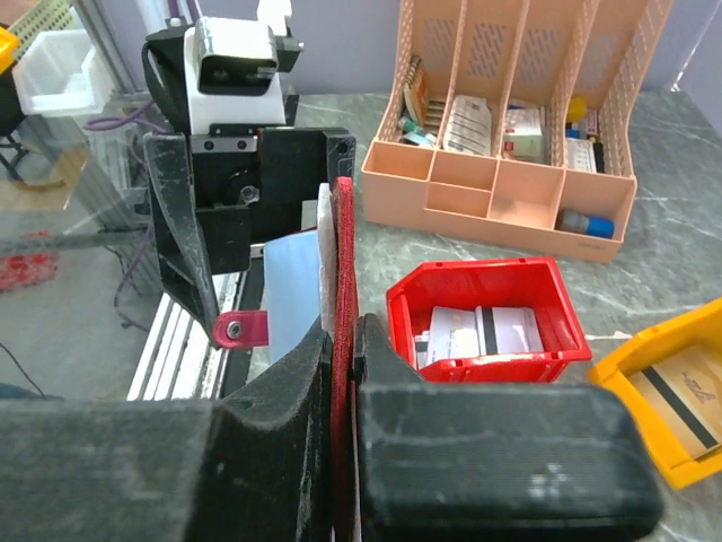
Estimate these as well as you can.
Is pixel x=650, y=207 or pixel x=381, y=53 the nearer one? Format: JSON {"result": "pixel x=650, y=207"}
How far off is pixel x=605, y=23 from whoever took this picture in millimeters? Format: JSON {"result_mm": 629}
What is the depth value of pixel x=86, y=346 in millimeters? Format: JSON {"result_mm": 1295}
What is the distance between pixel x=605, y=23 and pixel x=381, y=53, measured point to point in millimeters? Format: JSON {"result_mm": 353}
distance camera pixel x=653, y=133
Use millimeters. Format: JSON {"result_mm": 724}
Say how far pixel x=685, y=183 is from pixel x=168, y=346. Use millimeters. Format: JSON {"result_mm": 743}
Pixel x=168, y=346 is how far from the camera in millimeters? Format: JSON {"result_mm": 502}
